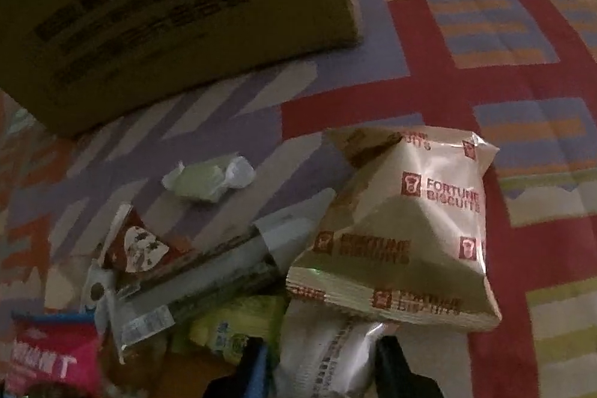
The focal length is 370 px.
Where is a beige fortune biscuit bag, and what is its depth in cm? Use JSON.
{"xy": [398, 247], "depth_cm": 10.2}
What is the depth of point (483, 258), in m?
0.103
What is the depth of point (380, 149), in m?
0.113
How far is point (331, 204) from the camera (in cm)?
11.3
